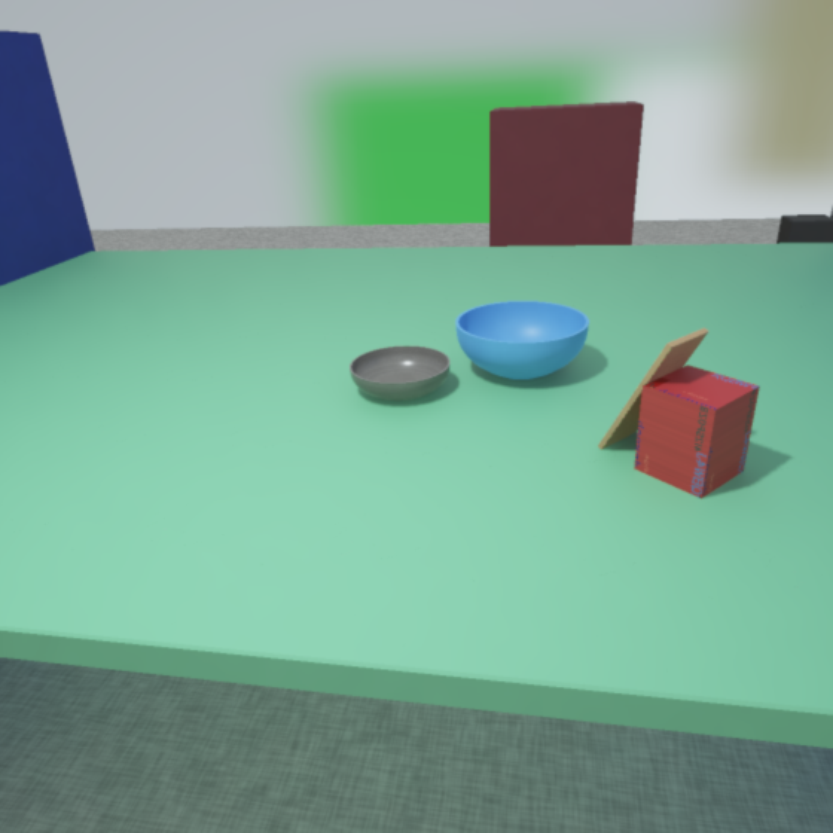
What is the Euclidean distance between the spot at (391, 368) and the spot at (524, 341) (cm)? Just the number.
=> 17.5
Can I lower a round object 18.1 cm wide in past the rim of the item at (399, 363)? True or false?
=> false
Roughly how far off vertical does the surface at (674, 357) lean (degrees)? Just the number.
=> 26
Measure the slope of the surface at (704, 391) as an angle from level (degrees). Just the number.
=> 0
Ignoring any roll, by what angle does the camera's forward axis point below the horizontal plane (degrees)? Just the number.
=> 26
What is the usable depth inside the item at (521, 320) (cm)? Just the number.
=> 6.0
